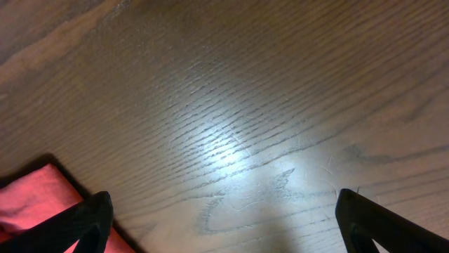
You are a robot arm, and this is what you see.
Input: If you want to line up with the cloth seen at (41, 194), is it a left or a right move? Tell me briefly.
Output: Should be left.
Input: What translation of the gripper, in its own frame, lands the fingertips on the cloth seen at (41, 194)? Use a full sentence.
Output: Shift 18.1 cm to the left, 8.4 cm down and 10.2 cm forward.
